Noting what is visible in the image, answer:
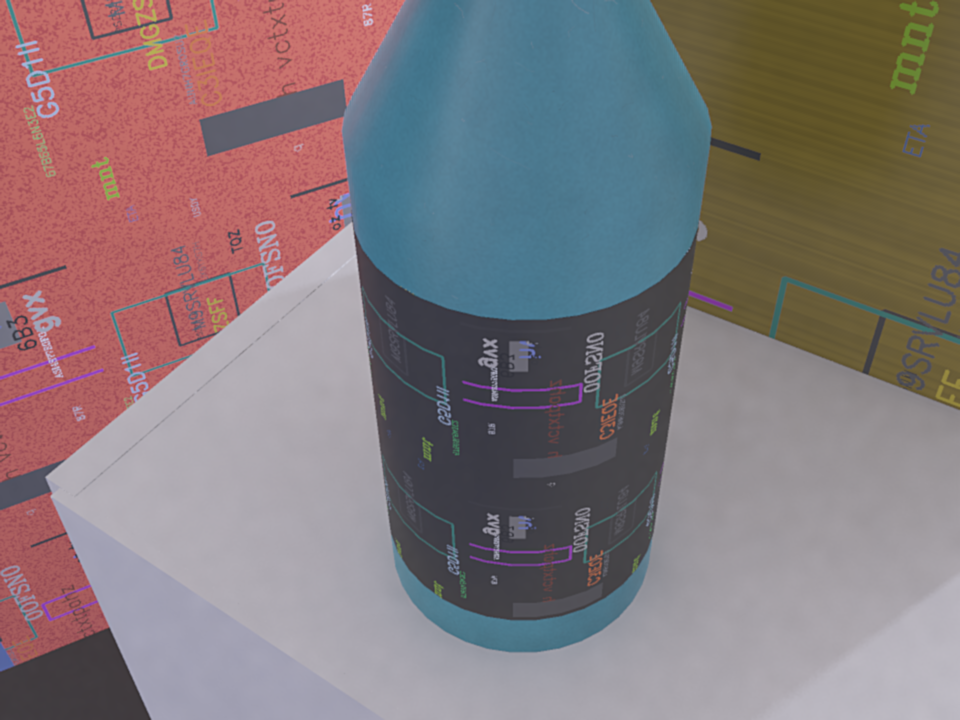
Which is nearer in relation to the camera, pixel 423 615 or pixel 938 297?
pixel 423 615

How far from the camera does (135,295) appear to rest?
90.1cm

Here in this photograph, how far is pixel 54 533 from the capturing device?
102.6 cm

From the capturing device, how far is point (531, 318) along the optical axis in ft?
0.69

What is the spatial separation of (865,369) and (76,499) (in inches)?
9.15

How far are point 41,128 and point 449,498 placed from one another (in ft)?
2.04

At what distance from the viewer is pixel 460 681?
28.9cm

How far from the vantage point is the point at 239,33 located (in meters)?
0.80

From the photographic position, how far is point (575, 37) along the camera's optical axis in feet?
0.62

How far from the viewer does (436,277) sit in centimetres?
21.0

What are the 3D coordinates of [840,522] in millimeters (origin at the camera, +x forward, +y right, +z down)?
(320, 97, 44)

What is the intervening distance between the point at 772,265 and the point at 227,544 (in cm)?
17.6

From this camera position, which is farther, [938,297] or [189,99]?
[189,99]

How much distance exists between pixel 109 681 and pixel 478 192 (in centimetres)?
66.6

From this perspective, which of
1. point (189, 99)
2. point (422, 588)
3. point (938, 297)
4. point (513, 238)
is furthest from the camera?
point (189, 99)

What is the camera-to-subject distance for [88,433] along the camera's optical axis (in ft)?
3.18

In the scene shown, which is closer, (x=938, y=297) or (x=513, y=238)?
(x=513, y=238)

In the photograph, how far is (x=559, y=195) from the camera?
19.6cm

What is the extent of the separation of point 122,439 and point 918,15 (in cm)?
24.1

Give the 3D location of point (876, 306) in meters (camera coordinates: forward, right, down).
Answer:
(0.339, 0.113, -0.015)

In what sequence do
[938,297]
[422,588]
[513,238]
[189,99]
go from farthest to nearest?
[189,99]
[938,297]
[422,588]
[513,238]

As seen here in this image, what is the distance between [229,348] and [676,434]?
140 mm

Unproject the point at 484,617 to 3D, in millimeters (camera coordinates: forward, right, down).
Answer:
(285, 1, 62)
